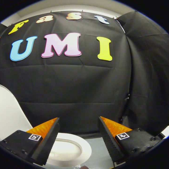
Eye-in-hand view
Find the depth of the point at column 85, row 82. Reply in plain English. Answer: 65 cm, roughly.
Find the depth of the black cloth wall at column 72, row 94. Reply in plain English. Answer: 64 cm, roughly.
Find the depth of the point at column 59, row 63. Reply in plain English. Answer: 59 cm, roughly.
